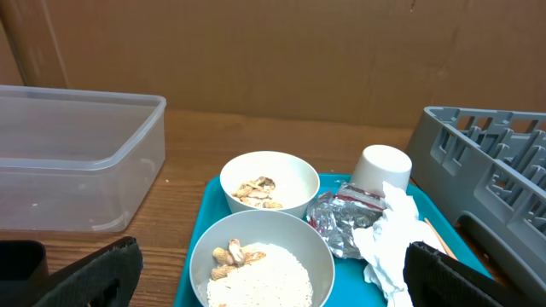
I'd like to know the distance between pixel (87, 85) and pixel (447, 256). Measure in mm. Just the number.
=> 701
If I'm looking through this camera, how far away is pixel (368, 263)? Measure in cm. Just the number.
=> 29.0
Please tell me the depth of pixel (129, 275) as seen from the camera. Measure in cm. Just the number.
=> 8.8
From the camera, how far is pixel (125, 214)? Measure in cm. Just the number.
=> 30.3
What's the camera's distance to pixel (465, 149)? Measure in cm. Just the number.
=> 35.0
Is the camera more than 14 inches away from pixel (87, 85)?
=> yes
